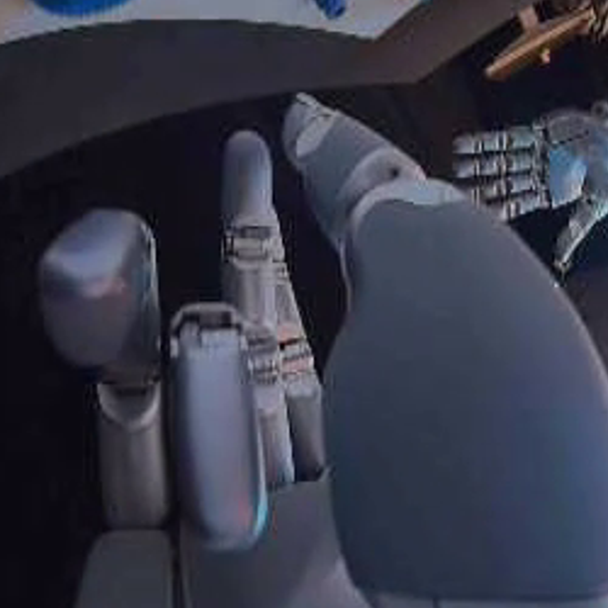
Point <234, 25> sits 20 cm from the camera.
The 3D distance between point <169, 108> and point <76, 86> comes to 10 cm.
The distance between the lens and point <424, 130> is 135 cm.
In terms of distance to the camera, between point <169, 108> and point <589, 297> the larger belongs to point <589, 297>.
